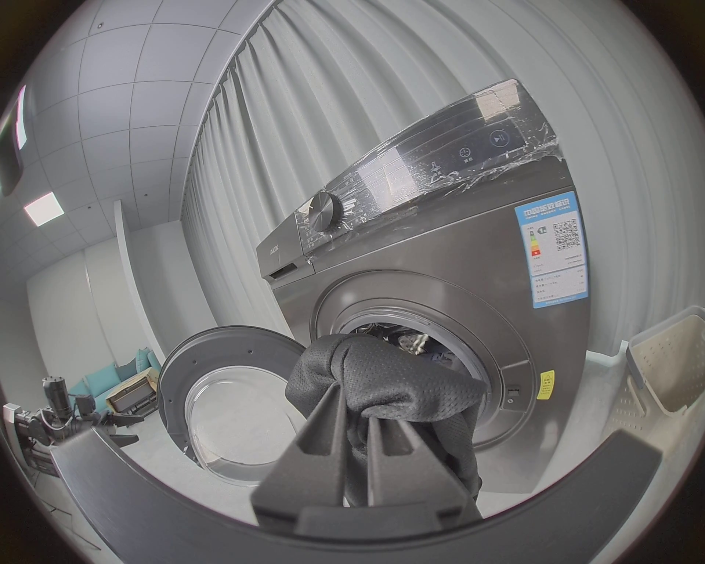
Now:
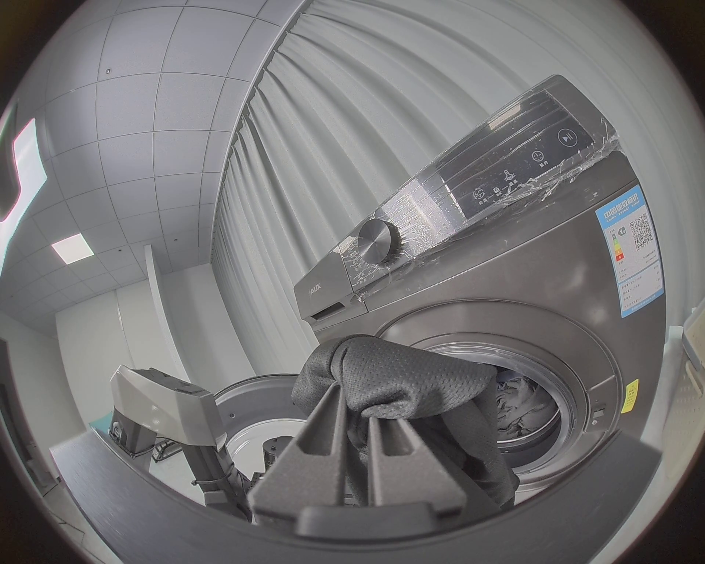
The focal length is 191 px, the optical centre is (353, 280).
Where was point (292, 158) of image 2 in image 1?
[272, 117]
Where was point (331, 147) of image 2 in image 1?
[313, 111]
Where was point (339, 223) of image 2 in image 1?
[311, 188]
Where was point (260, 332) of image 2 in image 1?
[228, 292]
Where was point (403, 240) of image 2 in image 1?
[345, 212]
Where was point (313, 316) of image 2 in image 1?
[271, 275]
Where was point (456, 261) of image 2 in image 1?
[384, 236]
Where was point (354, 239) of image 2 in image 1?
[308, 207]
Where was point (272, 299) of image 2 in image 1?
[241, 259]
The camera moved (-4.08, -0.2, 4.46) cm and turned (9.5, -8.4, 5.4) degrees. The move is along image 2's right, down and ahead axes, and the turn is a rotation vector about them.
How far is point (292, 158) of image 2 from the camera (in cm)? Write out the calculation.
Match in image 1: (272, 117)
Lens distortion: too large to triangulate
Depth by eye ≈ 108.6 cm
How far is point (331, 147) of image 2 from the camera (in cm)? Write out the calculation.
Match in image 1: (313, 111)
Lens distortion: too large to triangulate
Depth by eye ≈ 91.2 cm
